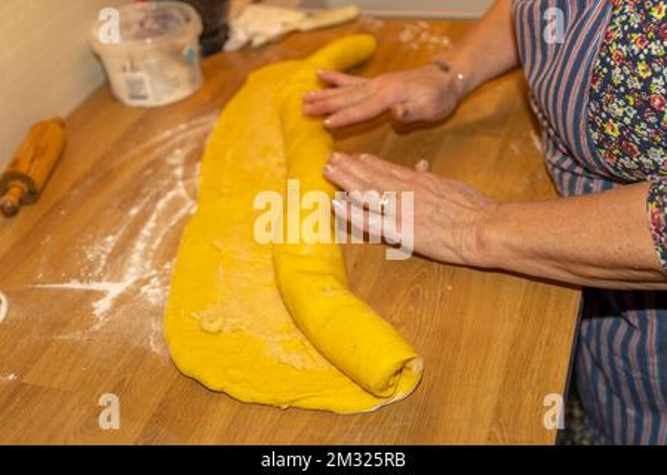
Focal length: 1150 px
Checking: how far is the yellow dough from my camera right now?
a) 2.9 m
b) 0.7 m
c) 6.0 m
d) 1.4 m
d

